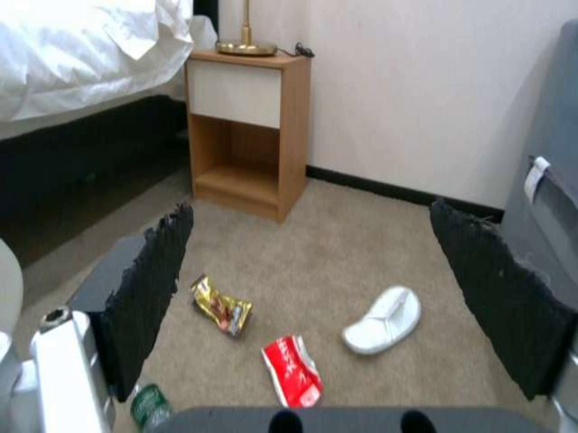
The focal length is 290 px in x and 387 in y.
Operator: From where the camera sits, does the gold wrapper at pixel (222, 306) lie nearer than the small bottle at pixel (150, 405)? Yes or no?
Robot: No
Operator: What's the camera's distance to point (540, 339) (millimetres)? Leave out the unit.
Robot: 75
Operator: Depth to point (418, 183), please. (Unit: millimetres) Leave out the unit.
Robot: 1265
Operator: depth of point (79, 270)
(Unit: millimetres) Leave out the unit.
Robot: 860
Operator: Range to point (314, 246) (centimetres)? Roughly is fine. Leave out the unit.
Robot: 103
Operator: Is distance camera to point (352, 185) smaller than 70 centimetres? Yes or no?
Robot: No
